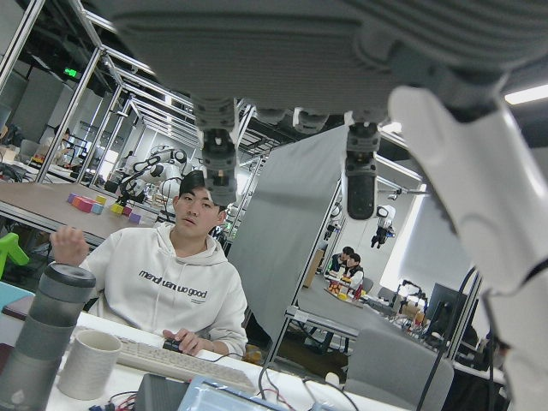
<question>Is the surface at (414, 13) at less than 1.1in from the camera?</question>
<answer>no</answer>
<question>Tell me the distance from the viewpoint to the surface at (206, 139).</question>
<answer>172mm</answer>
